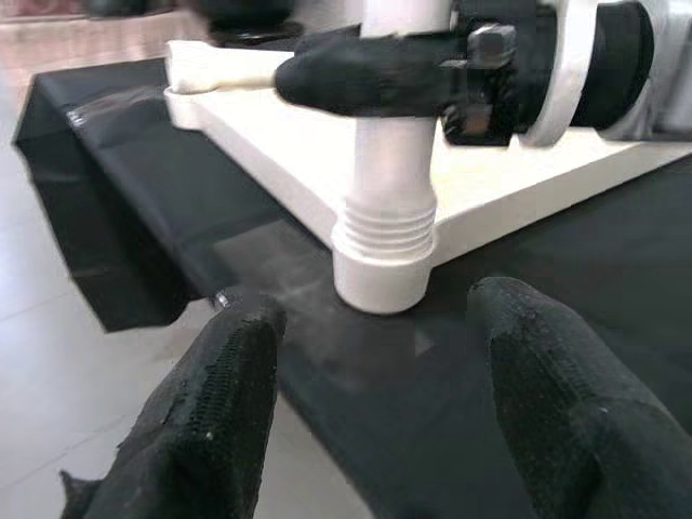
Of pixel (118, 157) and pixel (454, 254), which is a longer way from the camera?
pixel (118, 157)

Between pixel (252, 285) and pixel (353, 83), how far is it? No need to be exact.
14 centimetres

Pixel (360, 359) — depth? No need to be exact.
21 centimetres

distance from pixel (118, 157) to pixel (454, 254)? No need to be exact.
33 centimetres

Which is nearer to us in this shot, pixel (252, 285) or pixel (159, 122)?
pixel (252, 285)

